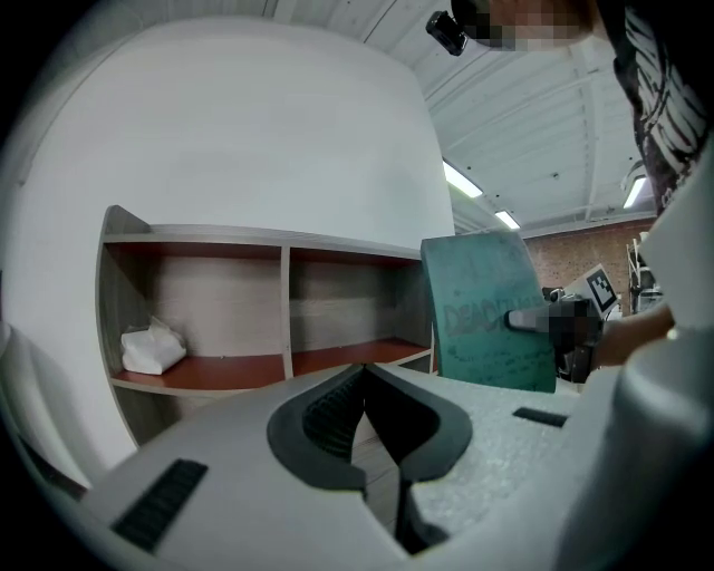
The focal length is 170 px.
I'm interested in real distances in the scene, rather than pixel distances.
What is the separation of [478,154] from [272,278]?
271.4 centimetres

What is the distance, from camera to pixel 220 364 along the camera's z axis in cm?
24.1

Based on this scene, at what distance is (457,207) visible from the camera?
3102mm

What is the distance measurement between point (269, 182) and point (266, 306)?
0.908 ft

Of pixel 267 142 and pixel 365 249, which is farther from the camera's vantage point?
pixel 267 142

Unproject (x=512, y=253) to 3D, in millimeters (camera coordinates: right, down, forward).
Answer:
(228, -44, 198)

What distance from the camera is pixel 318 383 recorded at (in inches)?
3.13

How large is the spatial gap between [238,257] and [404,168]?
1.929 ft

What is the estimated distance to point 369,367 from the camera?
0.100 m

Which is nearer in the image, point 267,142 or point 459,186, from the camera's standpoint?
point 267,142

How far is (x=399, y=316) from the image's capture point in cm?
45.5

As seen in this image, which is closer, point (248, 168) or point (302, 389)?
point (302, 389)

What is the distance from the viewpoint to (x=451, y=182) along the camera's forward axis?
5.559ft

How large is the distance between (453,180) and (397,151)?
1.652 meters

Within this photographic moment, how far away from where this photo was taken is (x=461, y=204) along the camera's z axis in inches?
115.94

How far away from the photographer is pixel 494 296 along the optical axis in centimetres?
18.7

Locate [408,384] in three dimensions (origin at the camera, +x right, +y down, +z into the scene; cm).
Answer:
(2.4, 5.0, 7.4)

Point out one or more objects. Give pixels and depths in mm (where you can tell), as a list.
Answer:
- book (491, 308): 184 mm
- shelf (283, 241): 224 mm
- white wad (151, 348)
